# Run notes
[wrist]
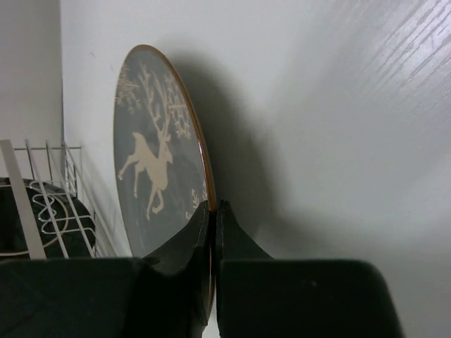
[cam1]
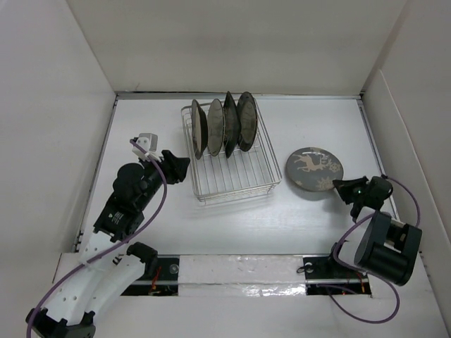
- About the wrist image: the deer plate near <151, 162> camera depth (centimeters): 21.1
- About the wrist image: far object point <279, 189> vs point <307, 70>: point <279, 189>
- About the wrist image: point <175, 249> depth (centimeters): 8.2
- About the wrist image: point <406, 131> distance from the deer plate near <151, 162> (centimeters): 16.6
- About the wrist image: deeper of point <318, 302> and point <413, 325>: point <413, 325>
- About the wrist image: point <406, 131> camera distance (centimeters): 9.4
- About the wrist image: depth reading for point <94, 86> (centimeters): 33.1
